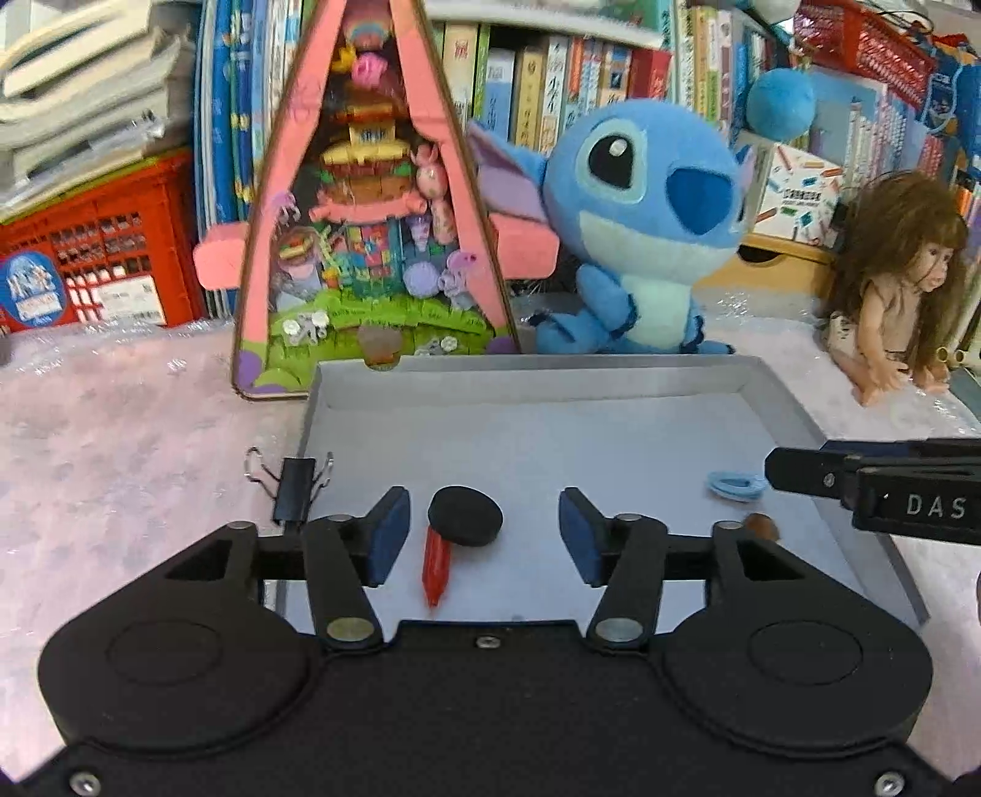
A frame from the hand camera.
- where is the black disc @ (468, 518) relative to the camera? answer as x, y, z in meters, using x right, y down, z forward.
= (-0.009, 0.059, 0.198)
